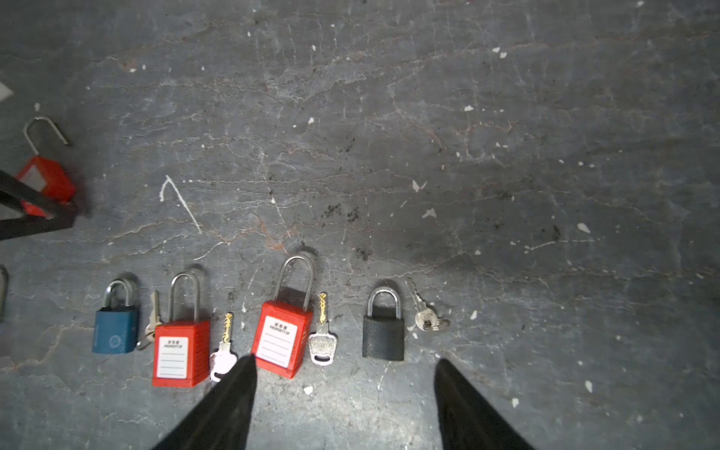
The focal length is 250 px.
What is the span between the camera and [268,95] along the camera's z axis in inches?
9.73

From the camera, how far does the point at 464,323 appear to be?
0.644ft

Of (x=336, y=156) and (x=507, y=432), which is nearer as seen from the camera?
(x=507, y=432)

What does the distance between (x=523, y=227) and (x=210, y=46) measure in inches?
13.30

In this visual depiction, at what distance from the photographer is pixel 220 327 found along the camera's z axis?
0.23 m

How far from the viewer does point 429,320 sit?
198 millimetres

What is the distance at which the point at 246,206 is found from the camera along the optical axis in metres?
0.24

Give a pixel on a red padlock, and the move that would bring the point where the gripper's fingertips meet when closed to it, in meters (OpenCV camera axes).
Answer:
[282, 334], offset (-0.047, 0.030, 0.103)

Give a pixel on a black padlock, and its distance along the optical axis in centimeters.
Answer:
(383, 334), 19.3 centimeters

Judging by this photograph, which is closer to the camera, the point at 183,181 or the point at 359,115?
the point at 359,115

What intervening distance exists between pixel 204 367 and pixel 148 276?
0.330 feet

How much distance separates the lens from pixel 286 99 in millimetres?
244

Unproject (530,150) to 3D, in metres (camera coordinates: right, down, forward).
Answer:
(0.150, -0.055, 0.204)

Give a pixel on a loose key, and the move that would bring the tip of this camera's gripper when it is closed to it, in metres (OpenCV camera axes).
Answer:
[321, 338], offset (-0.018, 0.038, 0.116)

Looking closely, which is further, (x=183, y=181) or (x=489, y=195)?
(x=183, y=181)

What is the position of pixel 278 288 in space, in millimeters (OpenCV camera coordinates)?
(-55, 50, 211)

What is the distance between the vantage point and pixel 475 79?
0.713ft

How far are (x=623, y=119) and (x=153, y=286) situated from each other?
422 mm

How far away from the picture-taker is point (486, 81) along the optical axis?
0.21m

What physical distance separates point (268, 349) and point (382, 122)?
20.1 centimetres

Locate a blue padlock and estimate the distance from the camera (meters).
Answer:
(115, 329), 0.228 meters
